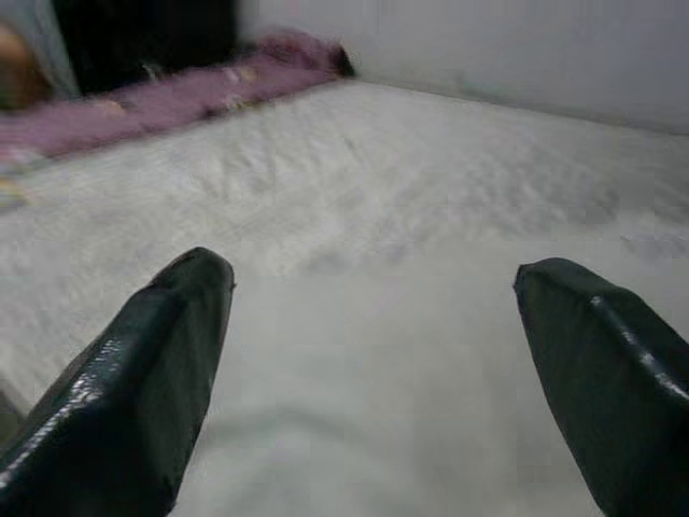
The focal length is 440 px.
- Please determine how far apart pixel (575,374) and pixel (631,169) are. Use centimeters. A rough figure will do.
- 104 centimeters
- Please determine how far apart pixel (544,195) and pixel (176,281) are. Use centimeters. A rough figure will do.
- 85 centimeters
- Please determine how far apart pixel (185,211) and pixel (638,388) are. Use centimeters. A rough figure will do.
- 76 centimeters
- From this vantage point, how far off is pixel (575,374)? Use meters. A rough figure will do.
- 0.08 meters
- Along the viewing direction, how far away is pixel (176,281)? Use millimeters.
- 78 millimeters
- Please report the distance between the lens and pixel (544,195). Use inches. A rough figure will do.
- 32 inches
